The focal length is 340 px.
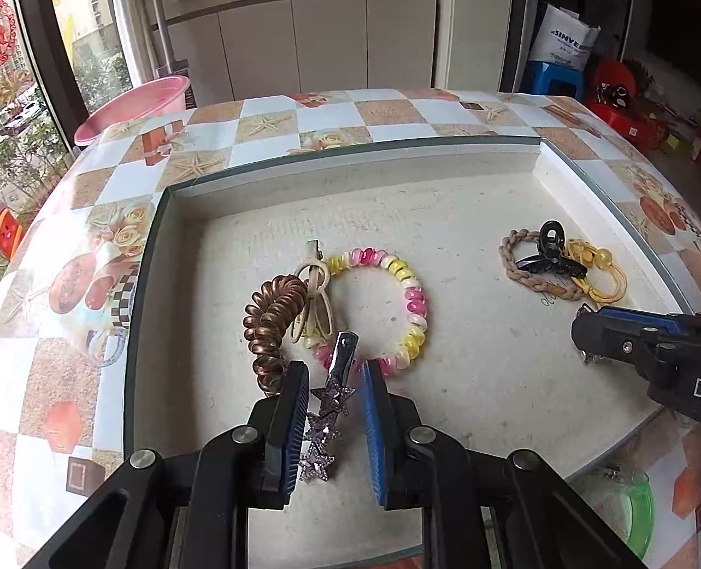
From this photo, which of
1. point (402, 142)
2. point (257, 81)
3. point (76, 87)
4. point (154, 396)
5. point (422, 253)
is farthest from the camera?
point (257, 81)

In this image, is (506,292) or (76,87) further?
(76,87)

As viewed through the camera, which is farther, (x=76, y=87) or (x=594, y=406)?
(x=76, y=87)

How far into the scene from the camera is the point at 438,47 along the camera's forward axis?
3.692ft

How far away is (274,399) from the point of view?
98mm

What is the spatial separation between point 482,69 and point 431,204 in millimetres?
1330

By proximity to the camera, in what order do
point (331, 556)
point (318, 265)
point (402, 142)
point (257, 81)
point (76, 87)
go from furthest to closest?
point (257, 81)
point (76, 87)
point (402, 142)
point (318, 265)
point (331, 556)

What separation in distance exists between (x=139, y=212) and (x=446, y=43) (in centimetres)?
134.9

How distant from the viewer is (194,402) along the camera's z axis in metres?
0.14

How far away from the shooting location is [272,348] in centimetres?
12.4

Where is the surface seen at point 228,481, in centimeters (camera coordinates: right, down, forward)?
(-2.6, 4.2, 6.0)

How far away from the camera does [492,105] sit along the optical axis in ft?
1.12

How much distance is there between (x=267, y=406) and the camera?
0.10m

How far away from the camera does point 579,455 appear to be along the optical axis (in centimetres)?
11.6

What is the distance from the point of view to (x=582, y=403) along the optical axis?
13.0 cm

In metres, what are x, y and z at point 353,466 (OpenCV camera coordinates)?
(0.002, 0.073, 0.121)

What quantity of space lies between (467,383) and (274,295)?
0.309ft

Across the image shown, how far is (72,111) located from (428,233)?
1140mm

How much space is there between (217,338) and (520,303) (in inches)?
6.29

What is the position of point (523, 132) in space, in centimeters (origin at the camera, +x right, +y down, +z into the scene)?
(18.7, -16.2, 30.2)

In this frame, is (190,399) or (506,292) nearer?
(190,399)

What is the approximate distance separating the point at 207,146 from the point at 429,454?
0.31 metres

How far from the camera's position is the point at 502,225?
205 mm
